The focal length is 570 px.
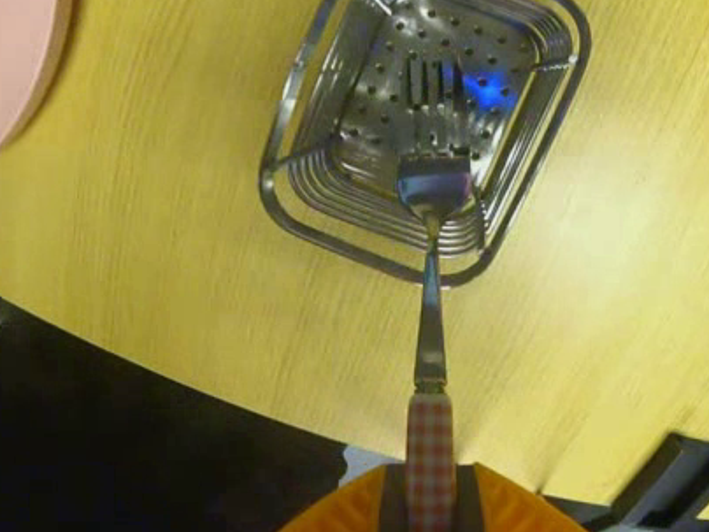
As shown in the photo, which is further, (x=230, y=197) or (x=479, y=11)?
(x=230, y=197)

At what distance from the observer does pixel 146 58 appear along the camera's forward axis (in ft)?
0.878

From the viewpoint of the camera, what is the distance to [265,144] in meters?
0.261

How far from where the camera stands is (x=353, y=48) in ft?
0.798

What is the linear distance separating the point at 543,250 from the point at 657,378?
0.105 m

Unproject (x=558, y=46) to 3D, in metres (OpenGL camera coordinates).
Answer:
(0.087, 0.110, -0.222)

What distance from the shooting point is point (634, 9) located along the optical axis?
20.9 centimetres

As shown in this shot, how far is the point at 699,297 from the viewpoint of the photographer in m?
0.248

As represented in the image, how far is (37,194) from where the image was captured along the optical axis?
1.021ft

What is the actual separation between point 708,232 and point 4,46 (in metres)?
0.409

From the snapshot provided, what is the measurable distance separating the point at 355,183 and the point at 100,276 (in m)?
0.170

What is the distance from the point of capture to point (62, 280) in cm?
32.8

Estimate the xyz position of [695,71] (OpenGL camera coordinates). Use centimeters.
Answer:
(15.1, 10.2, -21.2)

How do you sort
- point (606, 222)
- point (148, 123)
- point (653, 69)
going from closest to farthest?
point (653, 69)
point (606, 222)
point (148, 123)

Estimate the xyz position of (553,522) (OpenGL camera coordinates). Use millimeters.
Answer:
(40, -64, -106)

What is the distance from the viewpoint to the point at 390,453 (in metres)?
0.318

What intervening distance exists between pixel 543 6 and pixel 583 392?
221mm

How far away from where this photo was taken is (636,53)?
21.7 cm

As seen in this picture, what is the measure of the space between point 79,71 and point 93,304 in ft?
0.514

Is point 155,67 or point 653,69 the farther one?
point 155,67

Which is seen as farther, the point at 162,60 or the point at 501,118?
the point at 162,60

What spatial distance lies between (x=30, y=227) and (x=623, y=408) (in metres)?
0.369

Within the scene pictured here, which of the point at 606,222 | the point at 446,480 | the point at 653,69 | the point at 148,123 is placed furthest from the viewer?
the point at 148,123
